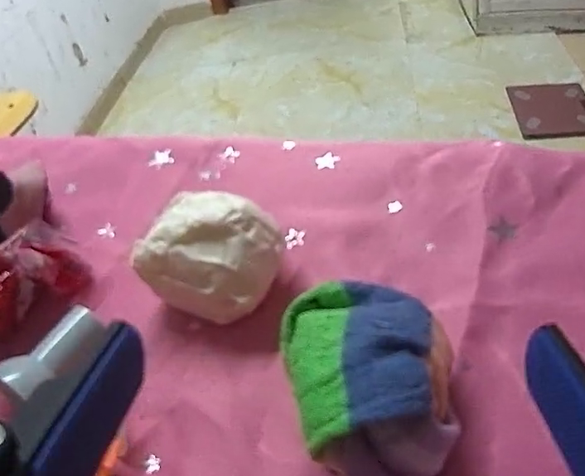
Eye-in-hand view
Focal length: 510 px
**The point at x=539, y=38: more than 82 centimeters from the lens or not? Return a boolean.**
True

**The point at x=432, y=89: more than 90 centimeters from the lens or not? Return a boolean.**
True

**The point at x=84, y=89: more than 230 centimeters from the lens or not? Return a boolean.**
False

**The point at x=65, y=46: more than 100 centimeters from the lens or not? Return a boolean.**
True

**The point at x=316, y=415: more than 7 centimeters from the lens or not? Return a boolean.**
True

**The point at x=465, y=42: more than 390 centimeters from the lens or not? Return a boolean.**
False

